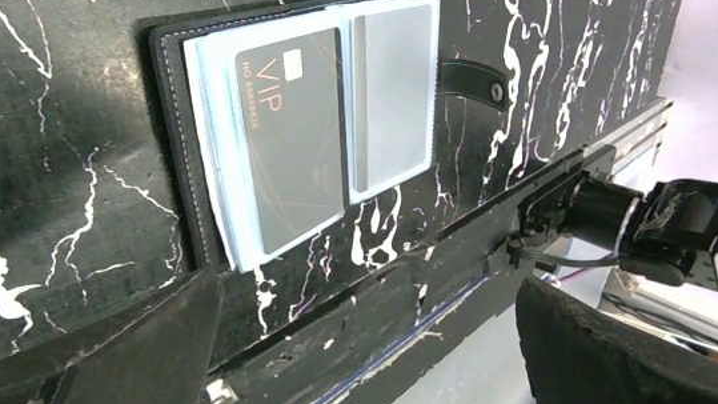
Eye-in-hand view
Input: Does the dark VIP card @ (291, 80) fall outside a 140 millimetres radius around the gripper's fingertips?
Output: No
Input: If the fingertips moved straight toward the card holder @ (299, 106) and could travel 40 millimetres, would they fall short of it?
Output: Yes
